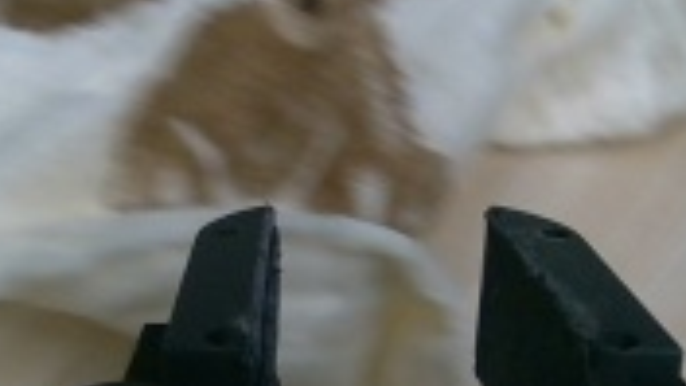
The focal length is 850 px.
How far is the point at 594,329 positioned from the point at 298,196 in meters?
0.071

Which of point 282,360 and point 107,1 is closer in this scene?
point 282,360

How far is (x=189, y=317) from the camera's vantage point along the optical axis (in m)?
0.077

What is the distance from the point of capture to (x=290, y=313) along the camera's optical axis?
0.405ft

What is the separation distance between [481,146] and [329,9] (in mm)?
47

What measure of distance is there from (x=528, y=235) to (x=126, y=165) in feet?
0.252

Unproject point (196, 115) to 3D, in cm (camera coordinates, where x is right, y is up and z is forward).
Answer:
(-2.6, 1.3, 14.7)

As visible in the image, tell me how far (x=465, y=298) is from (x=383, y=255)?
0.160 ft

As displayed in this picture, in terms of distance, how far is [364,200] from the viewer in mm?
145

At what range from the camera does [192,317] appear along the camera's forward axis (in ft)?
0.253

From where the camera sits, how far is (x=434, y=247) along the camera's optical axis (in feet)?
0.552

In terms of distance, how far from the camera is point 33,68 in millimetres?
184

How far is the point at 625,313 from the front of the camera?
80 millimetres

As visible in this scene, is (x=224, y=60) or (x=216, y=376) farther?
(x=224, y=60)

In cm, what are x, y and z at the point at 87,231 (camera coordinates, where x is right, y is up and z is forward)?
(-3.8, -0.6, 12.3)

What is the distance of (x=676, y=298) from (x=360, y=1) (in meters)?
0.084

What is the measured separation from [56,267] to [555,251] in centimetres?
7.1

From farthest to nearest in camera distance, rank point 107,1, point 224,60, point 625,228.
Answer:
point 107,1 → point 625,228 → point 224,60

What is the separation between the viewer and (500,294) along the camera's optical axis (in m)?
0.098

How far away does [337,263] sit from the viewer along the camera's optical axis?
0.120 metres

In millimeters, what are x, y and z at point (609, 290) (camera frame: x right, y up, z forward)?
(26, -10, 84)

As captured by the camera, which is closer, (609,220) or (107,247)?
(107,247)

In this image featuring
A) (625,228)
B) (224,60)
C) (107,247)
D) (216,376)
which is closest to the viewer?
(216,376)
